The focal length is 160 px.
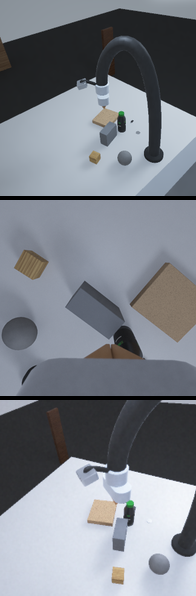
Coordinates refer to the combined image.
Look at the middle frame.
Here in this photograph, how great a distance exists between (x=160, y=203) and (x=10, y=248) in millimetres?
305

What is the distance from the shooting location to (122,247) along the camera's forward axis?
0.327 meters

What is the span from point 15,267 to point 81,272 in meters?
0.123

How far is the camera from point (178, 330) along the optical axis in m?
0.346

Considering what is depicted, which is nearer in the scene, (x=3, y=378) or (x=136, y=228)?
(x=136, y=228)

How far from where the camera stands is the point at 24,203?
1.011ft

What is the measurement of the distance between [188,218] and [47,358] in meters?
0.424

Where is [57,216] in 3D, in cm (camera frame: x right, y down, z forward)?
(-7.8, -15.7, 31.3)

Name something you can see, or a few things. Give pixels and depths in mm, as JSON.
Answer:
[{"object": "block", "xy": [31, 264], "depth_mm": 297}, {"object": "box", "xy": [96, 310], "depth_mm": 271}, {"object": "bottle", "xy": [127, 340], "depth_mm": 300}, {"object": "ball", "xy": [19, 333], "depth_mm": 305}]

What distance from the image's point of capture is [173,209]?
31.1 centimetres

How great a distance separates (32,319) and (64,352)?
107mm

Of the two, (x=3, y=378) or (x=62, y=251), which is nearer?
(x=62, y=251)

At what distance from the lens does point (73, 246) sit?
327mm

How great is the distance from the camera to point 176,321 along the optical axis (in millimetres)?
341

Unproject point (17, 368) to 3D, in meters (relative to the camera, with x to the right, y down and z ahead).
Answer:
(-0.194, 0.170, 0.394)

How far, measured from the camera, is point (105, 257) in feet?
1.090

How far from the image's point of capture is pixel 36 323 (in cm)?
36.6
